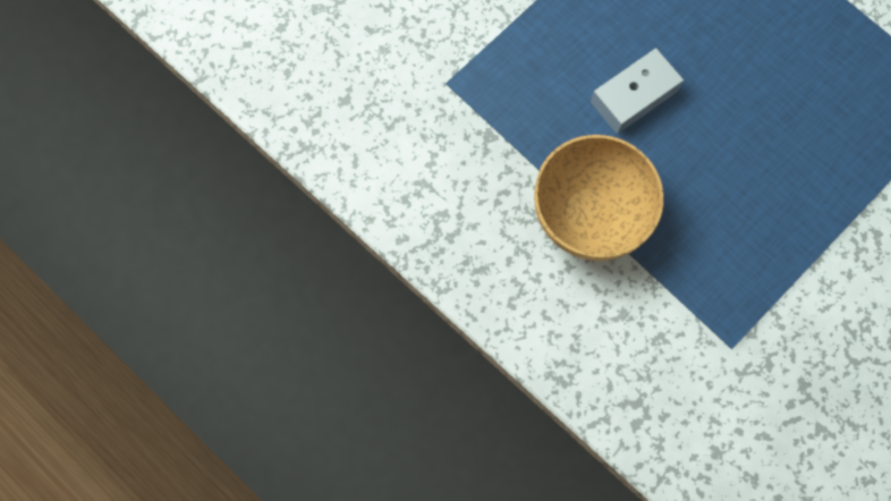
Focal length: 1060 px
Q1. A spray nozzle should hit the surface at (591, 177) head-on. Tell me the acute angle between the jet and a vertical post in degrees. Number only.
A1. 36

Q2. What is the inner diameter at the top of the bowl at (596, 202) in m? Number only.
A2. 0.096

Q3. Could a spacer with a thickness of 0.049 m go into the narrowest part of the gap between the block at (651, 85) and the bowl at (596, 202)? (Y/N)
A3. N

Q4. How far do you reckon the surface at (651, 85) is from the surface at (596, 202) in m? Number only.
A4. 0.108

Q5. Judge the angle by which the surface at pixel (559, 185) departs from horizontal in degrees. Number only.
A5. 42

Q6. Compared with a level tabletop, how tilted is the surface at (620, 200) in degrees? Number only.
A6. 34

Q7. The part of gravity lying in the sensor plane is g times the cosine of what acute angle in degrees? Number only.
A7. 75

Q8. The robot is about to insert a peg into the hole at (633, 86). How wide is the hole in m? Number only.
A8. 0.008

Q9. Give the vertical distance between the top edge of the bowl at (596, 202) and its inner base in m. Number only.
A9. 0.046

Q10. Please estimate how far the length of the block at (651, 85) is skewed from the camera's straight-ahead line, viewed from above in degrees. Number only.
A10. 53

